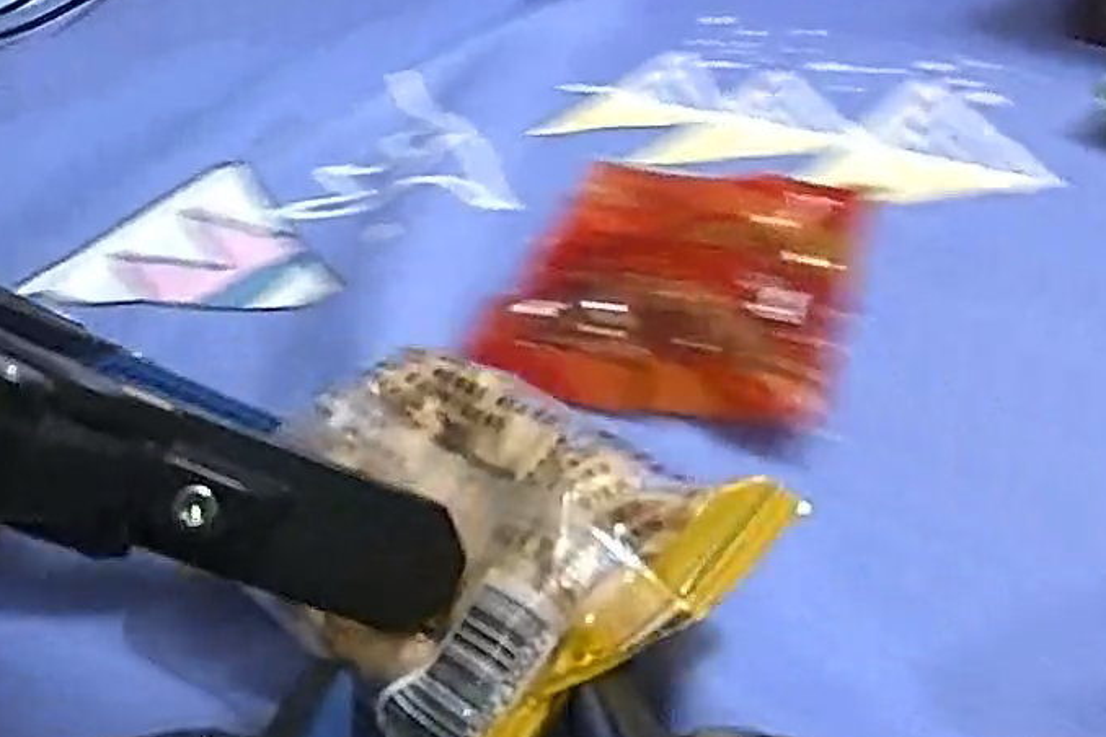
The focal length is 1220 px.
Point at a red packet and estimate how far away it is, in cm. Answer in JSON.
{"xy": [692, 299], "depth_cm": 24.0}
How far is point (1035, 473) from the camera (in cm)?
18.9
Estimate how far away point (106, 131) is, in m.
0.389
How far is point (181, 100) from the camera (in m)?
0.401
